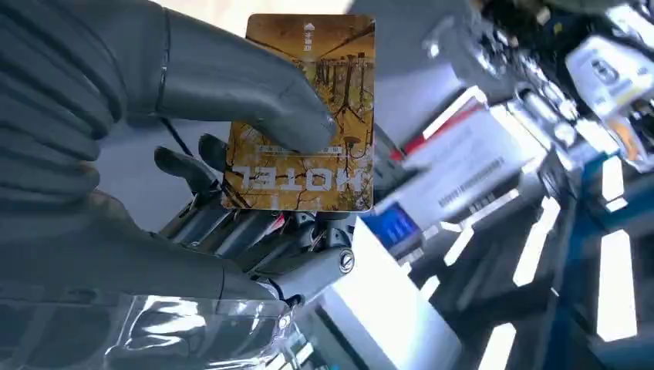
**Question:** Is the spot at pixel (223, 14) in excess of 100 cm from the lens? (Y/N)
**Answer:** N

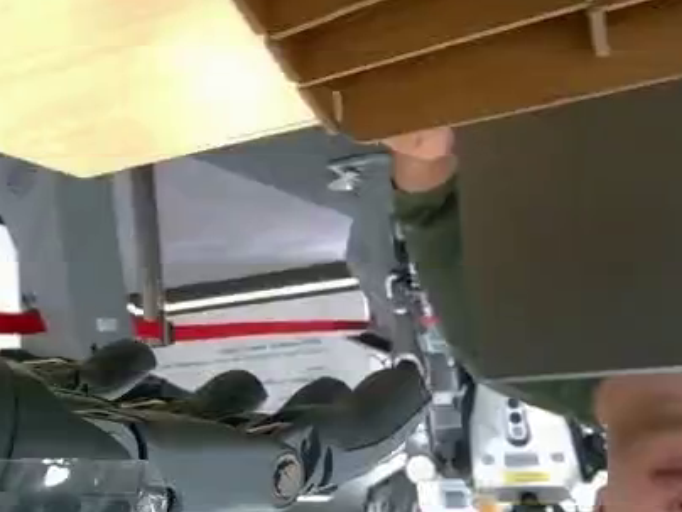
**Question:** Is the spot at pixel (507, 206) in excess of 20 cm from the lens? (Y/N)
**Answer:** Y

